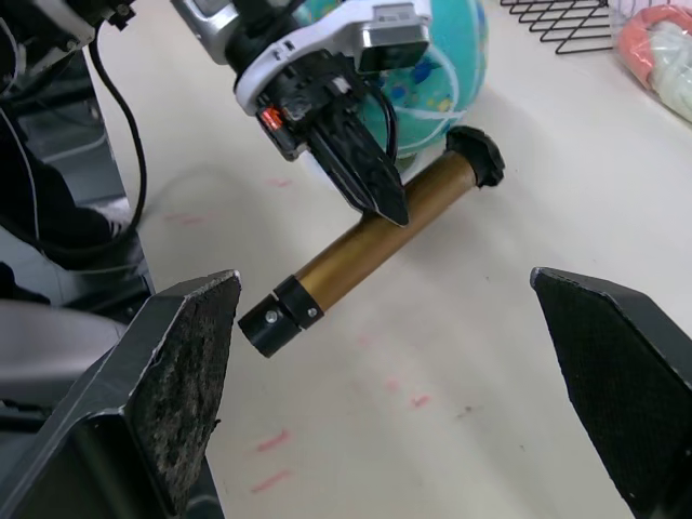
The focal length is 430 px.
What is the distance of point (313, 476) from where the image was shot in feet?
0.817

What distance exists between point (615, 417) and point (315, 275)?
17.5 cm

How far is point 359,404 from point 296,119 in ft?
0.592

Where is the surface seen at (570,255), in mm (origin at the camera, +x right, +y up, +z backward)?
(190, -2, -356)

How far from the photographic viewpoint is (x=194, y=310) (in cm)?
7.5

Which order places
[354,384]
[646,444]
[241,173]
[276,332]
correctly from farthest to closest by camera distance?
[241,173] → [354,384] → [276,332] → [646,444]

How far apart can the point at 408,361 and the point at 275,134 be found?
6.85 inches

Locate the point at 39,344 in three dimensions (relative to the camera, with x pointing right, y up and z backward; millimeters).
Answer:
(-282, -84, -385)

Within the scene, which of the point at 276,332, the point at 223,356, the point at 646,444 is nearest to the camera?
the point at 646,444

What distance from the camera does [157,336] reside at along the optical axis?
6.4 cm

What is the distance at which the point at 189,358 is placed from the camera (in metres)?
0.072

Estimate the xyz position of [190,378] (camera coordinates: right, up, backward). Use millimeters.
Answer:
(-27, -22, -72)

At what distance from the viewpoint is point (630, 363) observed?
68mm

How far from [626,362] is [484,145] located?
0.215 m

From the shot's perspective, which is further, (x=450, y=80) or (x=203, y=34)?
(x=450, y=80)

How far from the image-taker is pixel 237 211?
1.209ft

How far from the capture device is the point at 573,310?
0.085 meters

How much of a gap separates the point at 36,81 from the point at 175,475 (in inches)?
11.43

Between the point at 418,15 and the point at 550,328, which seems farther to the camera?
the point at 418,15

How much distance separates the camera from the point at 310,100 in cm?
22.0

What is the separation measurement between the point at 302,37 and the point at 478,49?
0.542ft

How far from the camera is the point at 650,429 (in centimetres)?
6.5

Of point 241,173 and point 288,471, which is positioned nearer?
point 288,471
